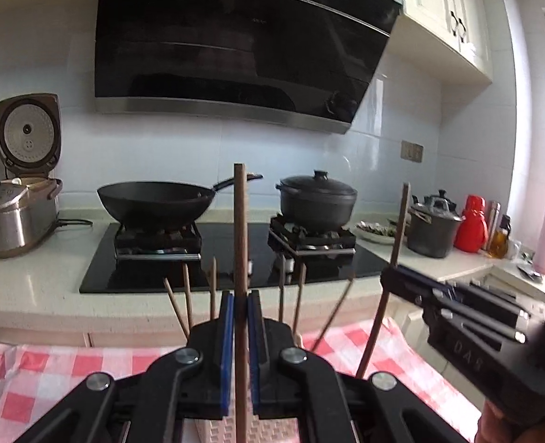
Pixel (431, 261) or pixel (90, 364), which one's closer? pixel (90, 364)
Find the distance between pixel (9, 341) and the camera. 35.3 centimeters
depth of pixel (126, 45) 61.5 centimeters
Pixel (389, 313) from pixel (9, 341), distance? 91.1 centimeters
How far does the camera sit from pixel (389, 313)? 71.4 centimeters
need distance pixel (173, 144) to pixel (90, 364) 75.7 centimeters
